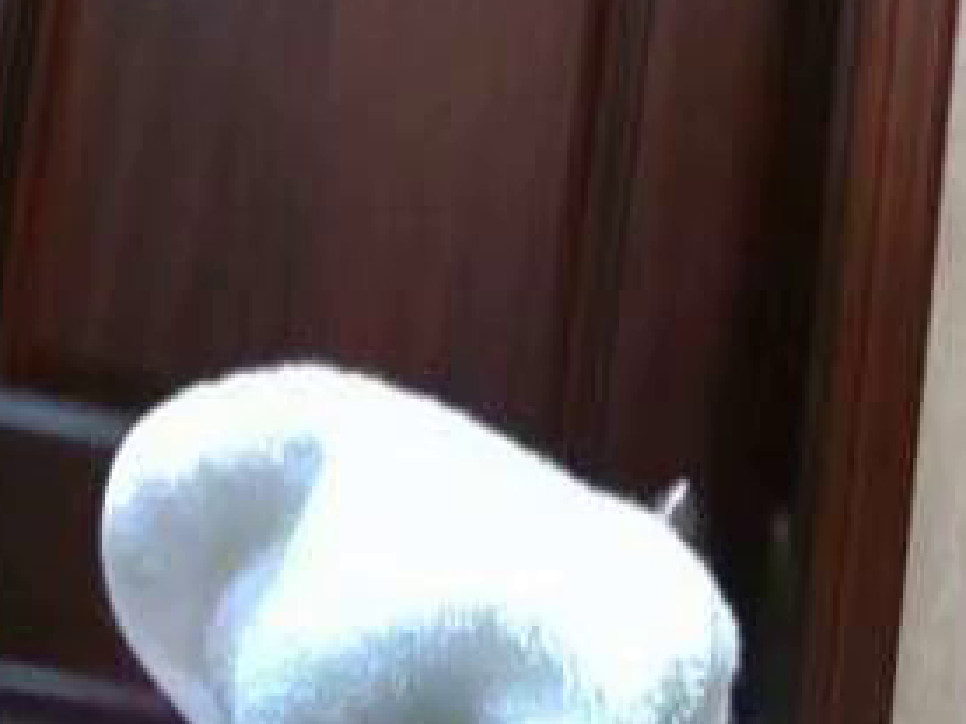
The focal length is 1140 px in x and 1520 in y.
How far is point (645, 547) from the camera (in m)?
0.200
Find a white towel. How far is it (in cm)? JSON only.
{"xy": [348, 575], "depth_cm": 19.2}
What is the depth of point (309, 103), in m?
0.805
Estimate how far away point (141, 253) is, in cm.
78.2
